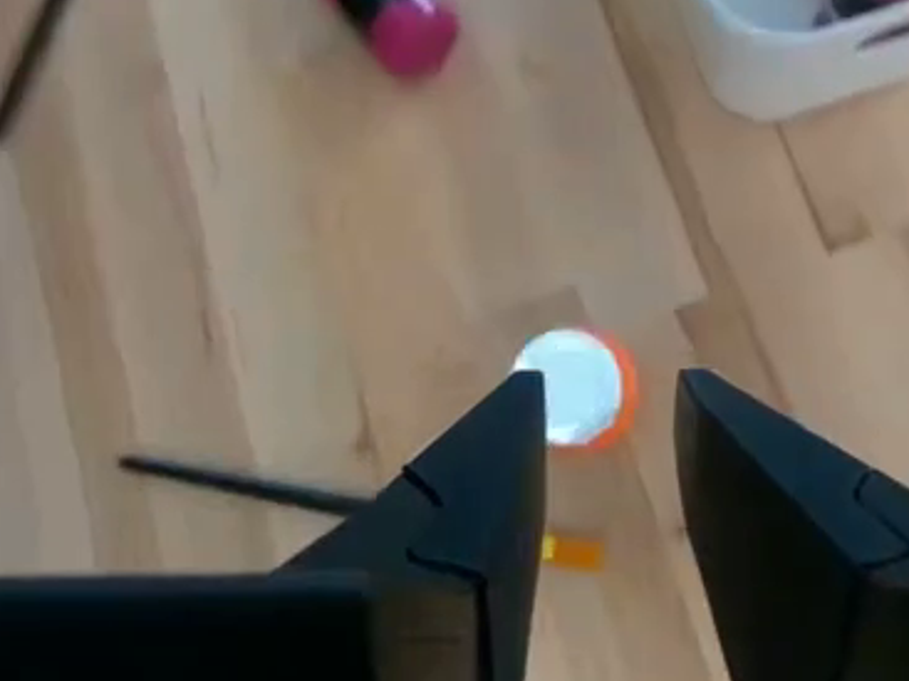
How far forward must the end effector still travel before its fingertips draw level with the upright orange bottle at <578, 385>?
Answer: 7.1 cm
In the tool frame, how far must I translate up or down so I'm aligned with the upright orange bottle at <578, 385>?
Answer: 3.5 cm down
